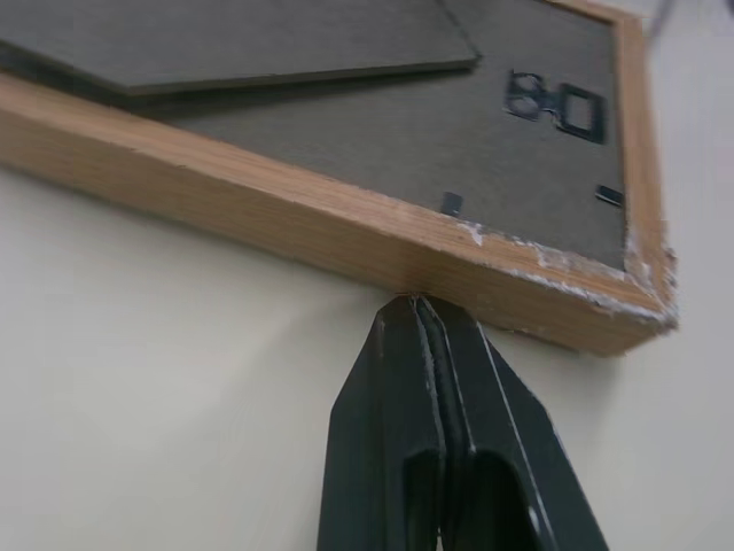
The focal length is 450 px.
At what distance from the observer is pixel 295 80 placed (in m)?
0.109

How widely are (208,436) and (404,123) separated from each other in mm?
84

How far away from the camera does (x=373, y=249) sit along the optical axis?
9.3cm

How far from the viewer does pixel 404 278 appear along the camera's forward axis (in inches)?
3.82

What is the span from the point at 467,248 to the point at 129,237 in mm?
75

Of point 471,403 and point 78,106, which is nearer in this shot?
point 471,403

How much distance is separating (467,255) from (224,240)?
5.6 cm

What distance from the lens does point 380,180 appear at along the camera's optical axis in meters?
0.098

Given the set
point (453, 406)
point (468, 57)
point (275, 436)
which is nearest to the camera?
point (453, 406)

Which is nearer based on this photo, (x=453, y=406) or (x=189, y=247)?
(x=453, y=406)

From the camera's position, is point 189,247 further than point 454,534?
Yes

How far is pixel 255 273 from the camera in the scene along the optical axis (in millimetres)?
104

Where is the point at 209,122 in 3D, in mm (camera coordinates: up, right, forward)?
(34, -34, 98)

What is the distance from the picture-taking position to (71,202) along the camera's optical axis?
0.338 feet

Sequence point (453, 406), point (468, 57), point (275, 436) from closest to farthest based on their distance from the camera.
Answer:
point (453, 406) < point (275, 436) < point (468, 57)

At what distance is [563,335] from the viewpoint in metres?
0.098

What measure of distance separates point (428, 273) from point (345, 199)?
0.023 meters

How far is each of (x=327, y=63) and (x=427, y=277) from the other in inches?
2.43

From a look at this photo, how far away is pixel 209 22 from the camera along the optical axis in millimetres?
110

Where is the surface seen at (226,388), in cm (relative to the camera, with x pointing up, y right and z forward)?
(-2.2, -2.8, 9.0)

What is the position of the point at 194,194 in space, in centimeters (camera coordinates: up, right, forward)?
(1.7, -3.6, 9.5)

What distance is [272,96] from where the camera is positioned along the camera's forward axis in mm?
108

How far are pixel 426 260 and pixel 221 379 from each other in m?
0.048
